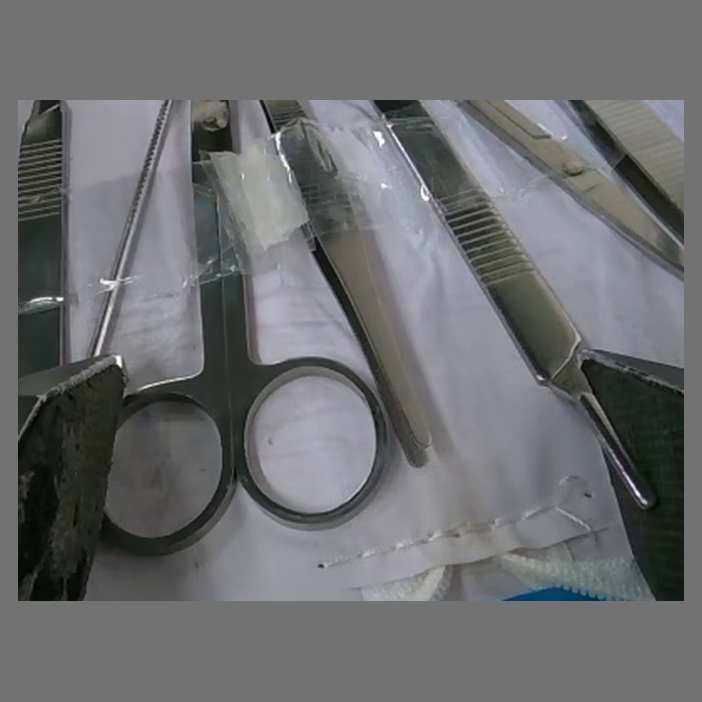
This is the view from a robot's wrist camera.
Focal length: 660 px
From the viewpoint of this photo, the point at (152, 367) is four inches away.
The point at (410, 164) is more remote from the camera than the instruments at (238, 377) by one inch.
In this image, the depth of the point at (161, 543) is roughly three inches.
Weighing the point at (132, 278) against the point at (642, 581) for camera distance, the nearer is the point at (642, 581).
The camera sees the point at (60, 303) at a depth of four inches.
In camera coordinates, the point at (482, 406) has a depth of four inches.
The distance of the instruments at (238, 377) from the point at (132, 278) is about one inch.
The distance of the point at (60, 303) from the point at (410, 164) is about three inches.
